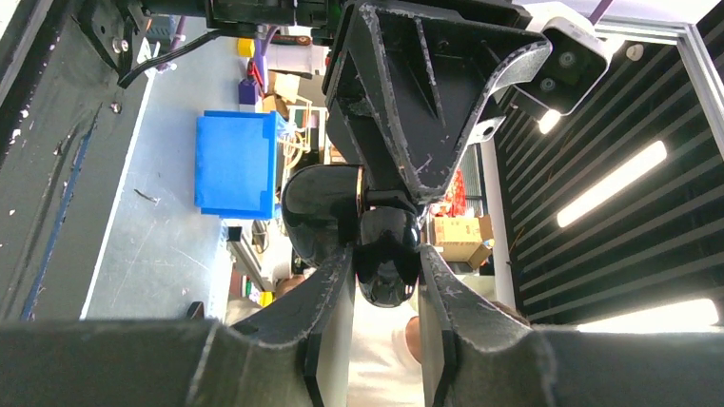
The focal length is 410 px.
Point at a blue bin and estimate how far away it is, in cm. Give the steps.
Pixel: (236, 134)
Edge pixels: (237, 218), (242, 112)
Size in the image = √((242 − 237)² + (218 − 112)²) = 106 px
Real size ≈ 15.2 cm
Distance = focal length × real size / size in the image = 410 × 15.2 / 106 = 58.8 cm
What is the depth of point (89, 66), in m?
0.33
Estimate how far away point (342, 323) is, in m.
0.08
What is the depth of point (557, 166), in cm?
360.4
